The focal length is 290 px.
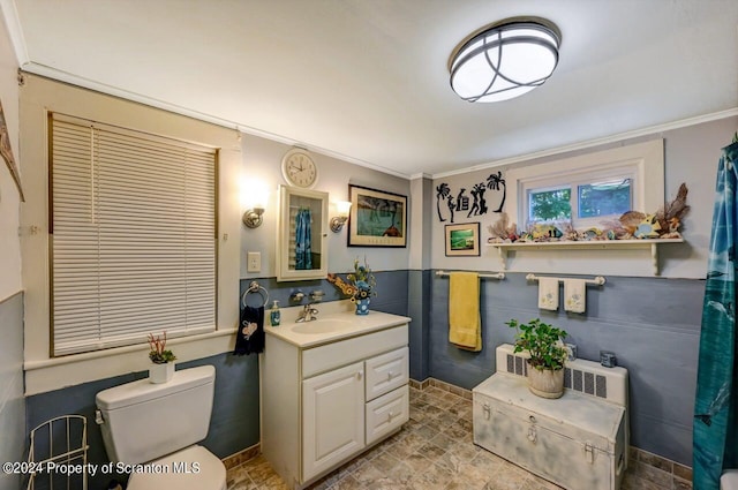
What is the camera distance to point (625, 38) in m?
1.11

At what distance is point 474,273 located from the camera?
8.95 feet

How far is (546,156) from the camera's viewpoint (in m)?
2.41

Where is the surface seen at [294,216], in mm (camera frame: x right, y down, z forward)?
(-555, -215, 2186)

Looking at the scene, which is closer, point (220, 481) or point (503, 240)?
point (220, 481)

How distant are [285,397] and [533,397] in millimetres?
1658

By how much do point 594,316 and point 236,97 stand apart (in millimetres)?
2762

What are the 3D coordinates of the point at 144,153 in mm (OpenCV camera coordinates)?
(-1245, -505, 1625)

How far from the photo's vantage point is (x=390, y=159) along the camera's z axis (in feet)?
8.61

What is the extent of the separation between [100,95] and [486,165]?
275cm

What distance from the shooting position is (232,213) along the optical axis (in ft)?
6.28

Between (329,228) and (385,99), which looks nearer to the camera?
(385,99)

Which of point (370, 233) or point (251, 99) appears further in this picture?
point (370, 233)

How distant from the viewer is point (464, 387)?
2.82m

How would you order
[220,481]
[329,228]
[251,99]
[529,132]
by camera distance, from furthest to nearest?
[329,228] → [529,132] → [251,99] → [220,481]

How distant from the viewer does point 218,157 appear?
1876 millimetres

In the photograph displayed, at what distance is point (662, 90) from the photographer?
1490 millimetres

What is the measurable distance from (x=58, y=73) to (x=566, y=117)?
2.67 metres

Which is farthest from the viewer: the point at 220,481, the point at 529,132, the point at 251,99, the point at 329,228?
the point at 329,228

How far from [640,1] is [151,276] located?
7.92 feet

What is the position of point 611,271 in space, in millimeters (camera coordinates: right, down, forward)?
(1716, 187, 2070)

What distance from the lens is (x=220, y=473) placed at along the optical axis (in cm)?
136

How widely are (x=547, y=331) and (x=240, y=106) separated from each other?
7.99 feet
